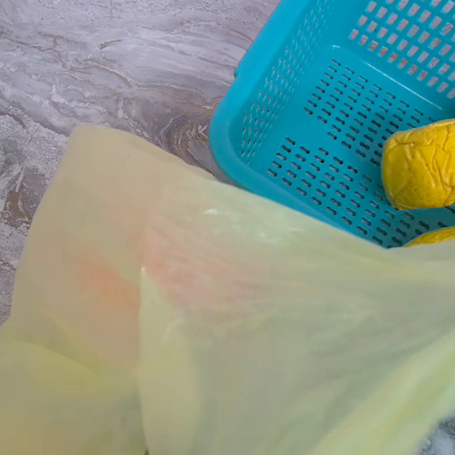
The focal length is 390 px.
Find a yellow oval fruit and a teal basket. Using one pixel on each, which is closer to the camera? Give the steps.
Yellow oval fruit: pixel (434, 158), depth ≈ 30.2 cm
Teal basket: pixel (406, 26), depth ≈ 35.4 cm
Depths: 30.2 < 35.4
Answer: yellow oval fruit
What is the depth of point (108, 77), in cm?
37.2
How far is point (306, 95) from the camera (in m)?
0.379
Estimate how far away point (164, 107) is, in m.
0.368
